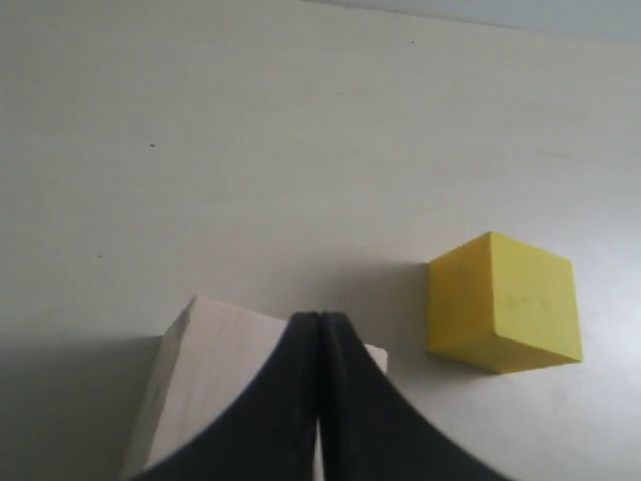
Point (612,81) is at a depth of 52.6cm.
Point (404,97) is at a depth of 38.0cm.
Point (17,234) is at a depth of 23.1cm.
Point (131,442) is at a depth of 20.9cm.
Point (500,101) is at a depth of 43.0cm.
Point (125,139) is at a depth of 27.2cm.
